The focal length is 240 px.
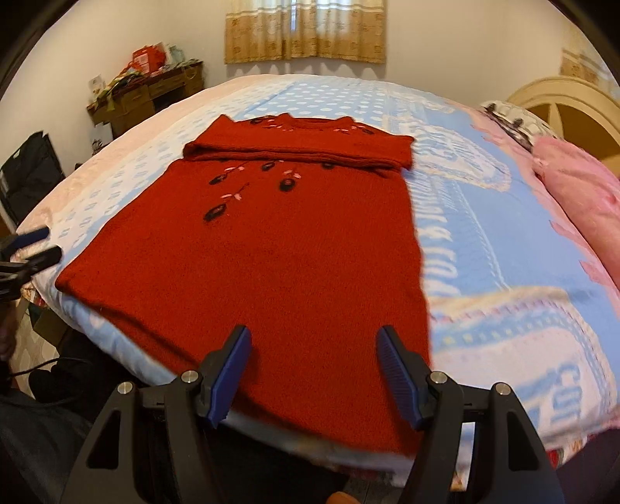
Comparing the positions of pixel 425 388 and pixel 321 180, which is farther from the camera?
pixel 321 180

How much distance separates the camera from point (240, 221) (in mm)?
211

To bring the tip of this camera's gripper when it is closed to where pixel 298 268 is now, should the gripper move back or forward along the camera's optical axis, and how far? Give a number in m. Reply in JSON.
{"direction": "forward", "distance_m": 0.040}

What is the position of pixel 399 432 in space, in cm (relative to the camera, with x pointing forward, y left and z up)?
(9.2, -4.3, -8.2)

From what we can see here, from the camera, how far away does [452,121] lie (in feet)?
1.870

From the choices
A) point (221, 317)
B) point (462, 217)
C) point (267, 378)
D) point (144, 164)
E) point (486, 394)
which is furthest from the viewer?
point (144, 164)

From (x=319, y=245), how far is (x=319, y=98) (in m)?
0.660

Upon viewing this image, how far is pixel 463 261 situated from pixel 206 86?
9.345 ft

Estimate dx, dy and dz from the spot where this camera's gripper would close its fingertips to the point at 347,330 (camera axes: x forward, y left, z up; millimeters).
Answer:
(5, -19, 0)

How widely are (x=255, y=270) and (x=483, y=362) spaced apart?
168 millimetres

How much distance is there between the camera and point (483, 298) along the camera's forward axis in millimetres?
147

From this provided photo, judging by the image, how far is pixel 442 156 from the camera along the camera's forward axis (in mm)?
378

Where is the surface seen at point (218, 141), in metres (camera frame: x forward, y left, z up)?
(0.336, 0.156, 0.209)

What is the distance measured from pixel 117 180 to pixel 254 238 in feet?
1.259

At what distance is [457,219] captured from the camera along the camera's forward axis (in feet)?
0.750

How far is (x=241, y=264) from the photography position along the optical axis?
0.562 feet

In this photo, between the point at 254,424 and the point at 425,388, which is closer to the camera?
the point at 425,388

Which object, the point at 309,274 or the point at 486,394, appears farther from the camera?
the point at 309,274

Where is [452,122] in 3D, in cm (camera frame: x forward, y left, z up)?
(56.5, -44.7, 46.6)

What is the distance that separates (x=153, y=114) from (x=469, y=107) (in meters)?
2.232

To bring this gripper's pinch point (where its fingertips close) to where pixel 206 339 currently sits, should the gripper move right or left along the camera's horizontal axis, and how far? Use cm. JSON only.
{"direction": "left", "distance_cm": 6.4}

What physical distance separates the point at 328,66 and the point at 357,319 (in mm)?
2307

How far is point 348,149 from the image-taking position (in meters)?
0.318

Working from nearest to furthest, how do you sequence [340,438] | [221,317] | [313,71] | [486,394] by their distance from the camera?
1. [486,394]
2. [340,438]
3. [221,317]
4. [313,71]

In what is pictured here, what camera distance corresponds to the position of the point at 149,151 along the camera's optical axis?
406mm

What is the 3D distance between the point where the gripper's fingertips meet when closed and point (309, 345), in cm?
0.8

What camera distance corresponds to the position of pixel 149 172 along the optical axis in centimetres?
32.9
